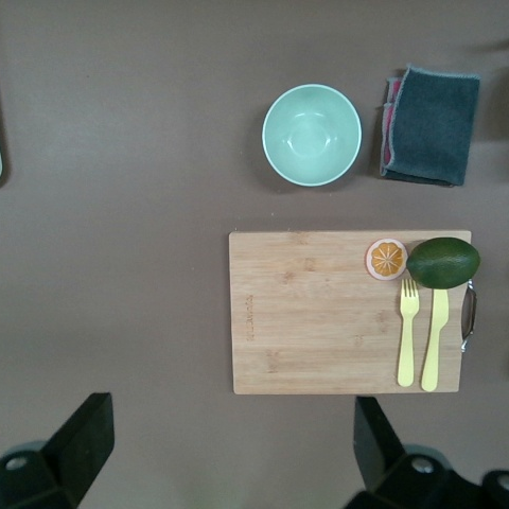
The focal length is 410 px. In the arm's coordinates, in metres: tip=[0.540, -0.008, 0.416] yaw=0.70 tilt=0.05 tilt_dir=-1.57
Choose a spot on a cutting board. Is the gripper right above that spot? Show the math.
Cutting board: at (317, 323)
Spot straight below the gripper: (262, 255)
Offset right in the picture ≈ 0.076 m
Offset up in the picture ≈ -0.099 m
Picture right, in the arm's axes = (cos(yaw), sin(yaw)) = (cos(0.70), sin(0.70)) = (0.765, 0.644)
Picture up, in the arm's axes = (-sin(yaw), cos(yaw)) = (-0.644, 0.765)
Move = offset right · picture right + offset up · picture up = 0.076 · (0.765, 0.644) + (-0.099) · (-0.644, 0.765) = (0.122, -0.027) m
Target = tip + move = (0.540, -0.008) + (0.122, -0.027) = (0.662, -0.035) m
Distance to move = √(0.122² + (-0.027)²) = 0.125 m
Lined up (within 0.02 m)? 0.125 ≥ 0.02, so no
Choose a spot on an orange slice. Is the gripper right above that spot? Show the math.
Orange slice: at (387, 255)
Spot straight below the gripper: (262, 255)
Offset right in the picture ≈ 0.169 m
Offset up in the picture ≈ -0.001 m
Picture right, in the arm's axes = (cos(yaw), sin(yaw)) = (cos(0.70), sin(0.70)) = (0.765, 0.644)
Picture up, in the arm's axes = (-sin(yaw), cos(yaw)) = (-0.644, 0.765)
Move = offset right · picture right + offset up · picture up = 0.169 · (0.765, 0.644) + (-0.001) · (-0.644, 0.765) = (0.130, 0.108) m
Target = tip + move = (0.540, -0.008) + (0.130, 0.108) = (0.670, 0.100) m
Distance to move = √(0.130² + 0.108²) = 0.169 m
Lined up (within 0.02 m)? 0.169 ≥ 0.02, so no
